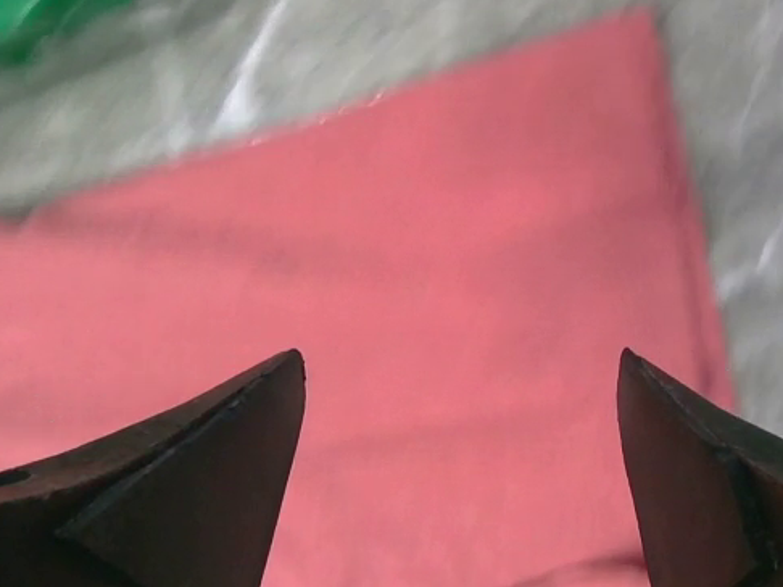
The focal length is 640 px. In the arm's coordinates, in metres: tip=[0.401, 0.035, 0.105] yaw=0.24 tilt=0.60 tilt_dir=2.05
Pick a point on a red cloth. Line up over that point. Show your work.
Red cloth: pixel (461, 244)
Spot straight below the gripper: (509, 266)
Gap right in the image ~ -0.018 m
Gap up in the image ~ 0.009 m
Image right, in the arm's axes = (cos(yaw), sin(yaw)) = (cos(0.24), sin(0.24)) = (0.971, 0.238)
Image up, in the arm's axes = (-sin(yaw), cos(yaw)) = (-0.238, 0.971)
Move = gap right * image right + gap up * image up = -0.018 * (0.971, 0.238) + 0.009 * (-0.238, 0.971) = (-0.020, 0.004) m
New position = tip + move = (0.401, 0.035) + (-0.020, 0.004) = (0.381, 0.039) m
Distance to move = sqrt((-0.020)**2 + 0.004**2) = 0.02040 m
Lined up already (within 0.02 m)? 0.02040 >= 0.02, so no
